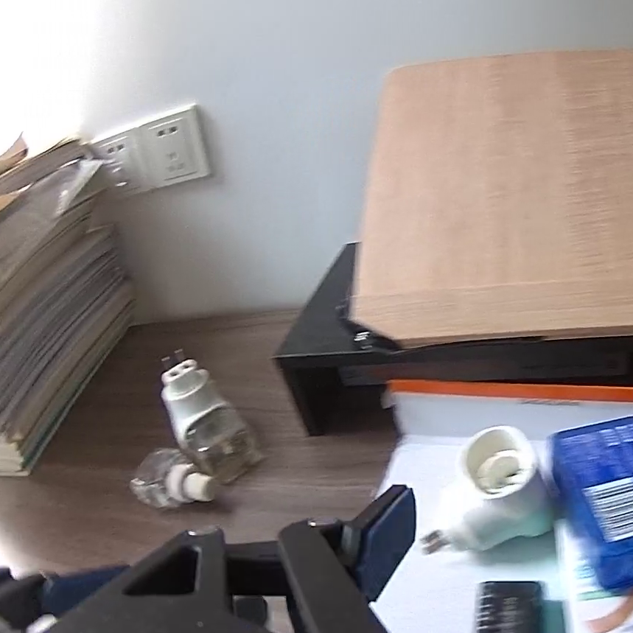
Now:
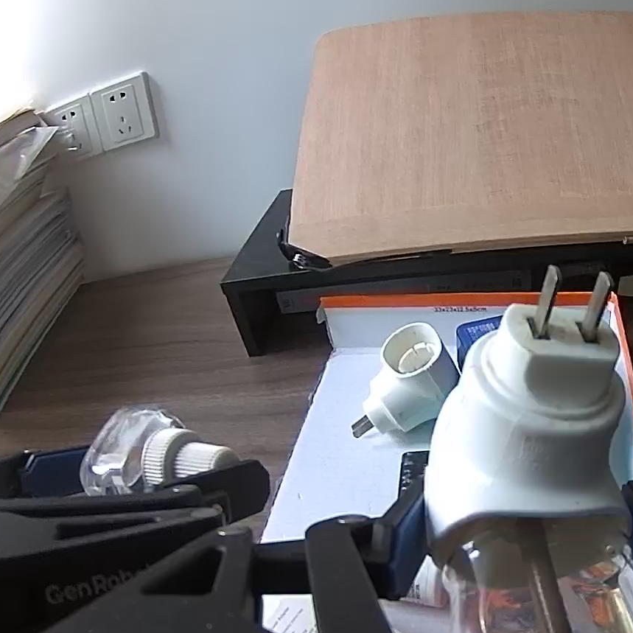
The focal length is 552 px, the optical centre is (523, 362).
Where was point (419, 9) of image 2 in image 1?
[499, 44]
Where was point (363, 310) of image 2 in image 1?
[438, 397]
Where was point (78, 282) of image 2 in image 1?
[126, 324]
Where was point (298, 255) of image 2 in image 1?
[362, 333]
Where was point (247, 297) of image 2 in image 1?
[305, 373]
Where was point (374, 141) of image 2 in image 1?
[451, 197]
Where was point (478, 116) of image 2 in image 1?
[570, 171]
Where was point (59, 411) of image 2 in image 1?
[98, 472]
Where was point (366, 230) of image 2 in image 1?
[441, 307]
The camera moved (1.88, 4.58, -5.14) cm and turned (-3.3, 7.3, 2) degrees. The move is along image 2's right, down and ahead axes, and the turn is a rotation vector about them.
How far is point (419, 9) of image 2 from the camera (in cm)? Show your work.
Match in image 1: (499, 44)
Lens distortion: too large to triangulate
Estimated depth ≈ 46.7 cm
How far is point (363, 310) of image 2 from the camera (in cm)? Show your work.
Match in image 1: (438, 397)
Lens distortion: small
Corrected for the turn = (438, 397) rotated by (3.3, -7.3, -2) degrees = (365, 370)
Disparity in y = 370 - 310 = 60 px
Pixels from centre = 370 - 362 = 8 px
Depth = (focal length · move down - pixels from centre · move ahead) / disparity = (552 · 4.58 - 8 · (-5.14)) / 60 = (2528.16 - (-41.12)) / 60 = 2569.28 / 60 = 42.8 cm
